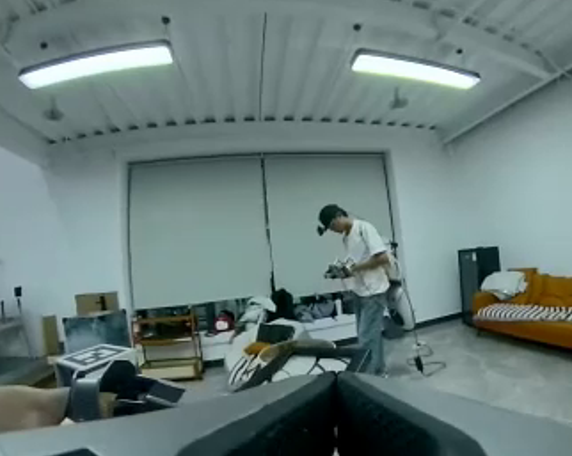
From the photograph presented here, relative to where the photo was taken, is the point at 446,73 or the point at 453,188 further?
the point at 453,188

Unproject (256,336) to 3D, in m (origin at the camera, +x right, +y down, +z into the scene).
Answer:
(-0.346, 1.173, 2.835)

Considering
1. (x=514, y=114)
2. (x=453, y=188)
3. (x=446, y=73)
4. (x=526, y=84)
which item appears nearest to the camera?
(x=446, y=73)

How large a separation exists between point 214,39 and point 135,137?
183.2cm

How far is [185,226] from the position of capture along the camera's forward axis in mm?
3328

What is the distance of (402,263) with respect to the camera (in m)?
3.282

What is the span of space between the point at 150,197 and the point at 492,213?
4358mm

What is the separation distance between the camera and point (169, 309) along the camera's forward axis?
10.452ft

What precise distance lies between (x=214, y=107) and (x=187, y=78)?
562 mm

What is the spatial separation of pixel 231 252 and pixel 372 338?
2028 millimetres

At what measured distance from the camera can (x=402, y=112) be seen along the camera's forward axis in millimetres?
3140

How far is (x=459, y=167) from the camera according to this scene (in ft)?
11.038

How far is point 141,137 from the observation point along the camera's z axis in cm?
319.6

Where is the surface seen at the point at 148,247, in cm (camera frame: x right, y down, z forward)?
(-169.7, 22.2, 323.9)

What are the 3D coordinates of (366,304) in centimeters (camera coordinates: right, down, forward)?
(61.4, 59.5, 195.7)

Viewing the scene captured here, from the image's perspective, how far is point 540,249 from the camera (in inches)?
82.44

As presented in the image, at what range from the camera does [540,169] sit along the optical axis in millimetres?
2055

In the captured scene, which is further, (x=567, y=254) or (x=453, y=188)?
(x=453, y=188)

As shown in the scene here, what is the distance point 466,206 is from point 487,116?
129.5cm

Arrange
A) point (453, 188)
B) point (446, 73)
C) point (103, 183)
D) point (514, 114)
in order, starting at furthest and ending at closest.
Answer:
point (453, 188)
point (103, 183)
point (514, 114)
point (446, 73)

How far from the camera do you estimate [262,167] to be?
3526 mm

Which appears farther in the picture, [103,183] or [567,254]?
[103,183]

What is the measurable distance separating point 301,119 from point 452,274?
297.1 centimetres
